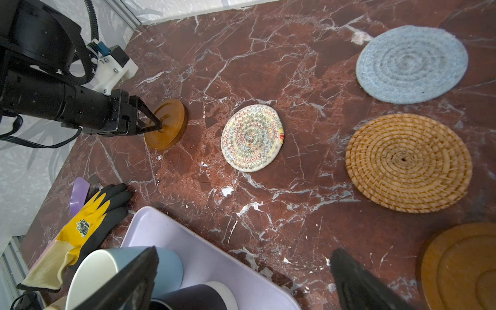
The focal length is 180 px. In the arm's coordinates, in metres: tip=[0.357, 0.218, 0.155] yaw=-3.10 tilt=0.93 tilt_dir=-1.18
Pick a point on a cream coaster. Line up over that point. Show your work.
Cream coaster: at (252, 138)
Spot straight below the gripper: (287, 241)
Gap right in the image ≈ -0.039 m
Gap up in the image ≈ 0.138 m
Image right, in the arm's axes = (cos(yaw), sin(yaw)) = (cos(-3.10), sin(-3.10)) = (-0.999, -0.042)
Image up, in the arm's axes = (-sin(yaw), cos(yaw)) = (0.042, -0.999)
Move = gap right × image right + gap up × image up = -0.039 × (-0.999, -0.042) + 0.138 × (0.042, -0.999) = (0.045, -0.136) m
New position = tip + move = (0.357, 0.218) + (0.045, -0.136) = (0.402, 0.082) m
Length of the move = √(0.045² + (-0.136)²) = 0.143 m
Lined up before the move (within 0.02 m)? 0.143 ≥ 0.02, so no
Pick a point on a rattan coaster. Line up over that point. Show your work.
Rattan coaster: at (407, 162)
Spot straight below the gripper: (287, 241)
Gap right in the image ≈ 0.138 m
Gap up in the image ≈ 0.076 m
Image right, in the arm's axes = (cos(yaw), sin(yaw)) = (cos(-3.10), sin(-3.10)) = (-0.999, -0.042)
Image up, in the arm's axes = (-sin(yaw), cos(yaw)) = (0.042, -0.999)
Move = gap right × image right + gap up × image up = 0.138 × (-0.999, -0.042) + 0.076 × (0.042, -0.999) = (-0.135, -0.082) m
New position = tip + move = (0.357, 0.218) + (-0.135, -0.082) = (0.222, 0.136) m
Length of the move = √((-0.135)² + (-0.082)²) = 0.158 m
Lined up before the move (within 0.02 m)? 0.158 ≥ 0.02, so no
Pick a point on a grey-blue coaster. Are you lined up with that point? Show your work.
Grey-blue coaster: at (412, 63)
Spot straight below the gripper: (287, 241)
Gap right in the image ≈ 0.174 m
Gap up in the image ≈ 0.191 m
Image right, in the arm's axes = (cos(yaw), sin(yaw)) = (cos(-3.10), sin(-3.10)) = (-0.999, -0.042)
Image up, in the arm's axes = (-sin(yaw), cos(yaw)) = (0.042, -0.999)
Move = gap right × image right + gap up × image up = 0.174 × (-0.999, -0.042) + 0.191 × (0.042, -0.999) = (-0.166, -0.198) m
New position = tip + move = (0.357, 0.218) + (-0.166, -0.198) = (0.191, 0.020) m
Length of the move = √((-0.166)² + (-0.198)²) = 0.258 m
Lined up (within 0.02 m)? 0.258 ≥ 0.02, so no
